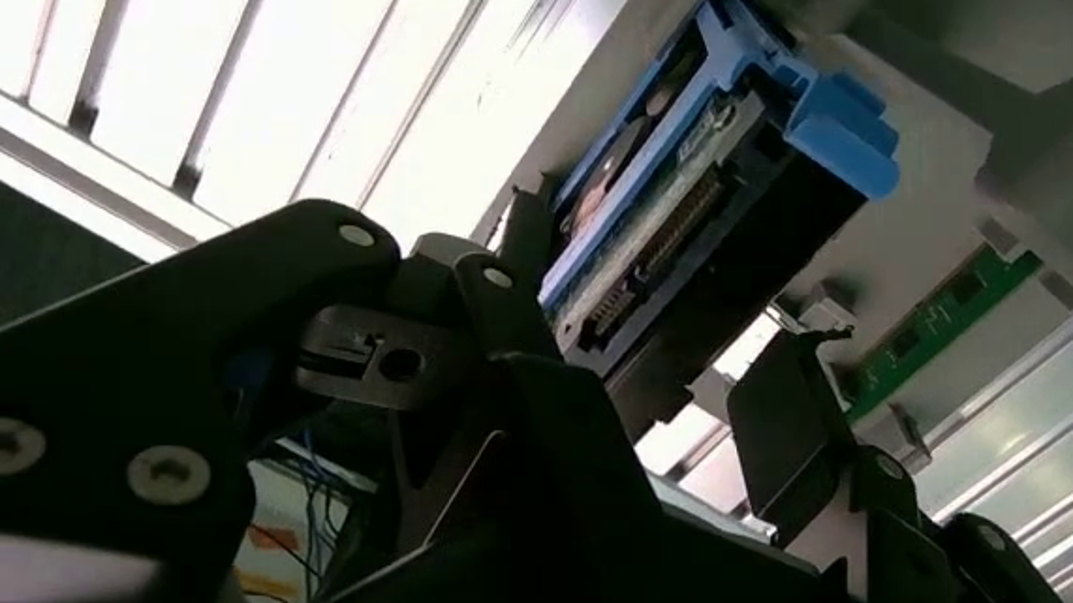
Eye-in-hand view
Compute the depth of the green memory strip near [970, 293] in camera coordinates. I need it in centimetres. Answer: 26.4 cm
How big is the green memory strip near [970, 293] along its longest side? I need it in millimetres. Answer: 74 mm
